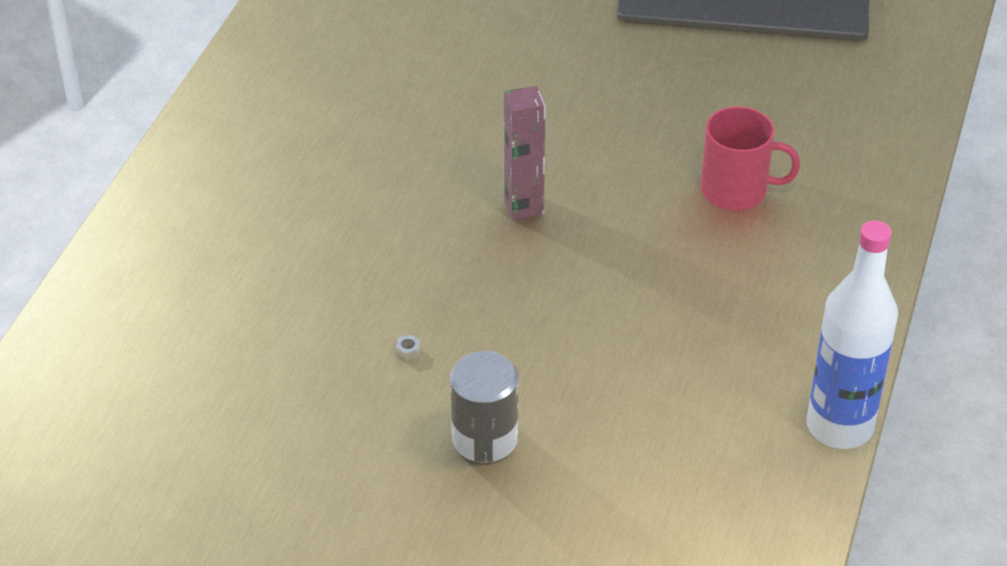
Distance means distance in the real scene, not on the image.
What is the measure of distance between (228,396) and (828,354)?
67.7 cm

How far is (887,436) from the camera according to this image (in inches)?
122.53

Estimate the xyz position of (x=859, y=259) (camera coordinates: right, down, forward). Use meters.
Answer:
(0.365, -0.024, 2.007)

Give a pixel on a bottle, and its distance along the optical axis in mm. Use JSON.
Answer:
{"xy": [854, 347], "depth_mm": 2058}

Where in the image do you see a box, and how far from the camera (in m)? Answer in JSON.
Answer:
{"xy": [524, 152], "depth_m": 2.355}

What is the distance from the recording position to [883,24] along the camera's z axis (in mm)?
2701

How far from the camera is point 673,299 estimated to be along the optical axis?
2.337 meters

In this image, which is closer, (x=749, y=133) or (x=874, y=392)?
(x=874, y=392)

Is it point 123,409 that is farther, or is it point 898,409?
point 898,409

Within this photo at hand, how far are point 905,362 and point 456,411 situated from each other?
131.3cm

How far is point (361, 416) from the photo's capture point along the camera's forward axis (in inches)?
87.02

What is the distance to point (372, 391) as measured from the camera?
2237mm

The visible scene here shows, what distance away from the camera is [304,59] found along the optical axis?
2652mm

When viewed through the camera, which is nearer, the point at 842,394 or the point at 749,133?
the point at 842,394

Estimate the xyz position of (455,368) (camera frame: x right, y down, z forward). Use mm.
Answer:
(-52, 92, 2113)

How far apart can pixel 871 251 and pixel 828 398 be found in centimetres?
21.2

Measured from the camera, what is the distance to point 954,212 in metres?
3.471

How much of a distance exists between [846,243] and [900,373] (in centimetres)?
85.8

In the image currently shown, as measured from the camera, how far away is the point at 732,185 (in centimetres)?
241.5
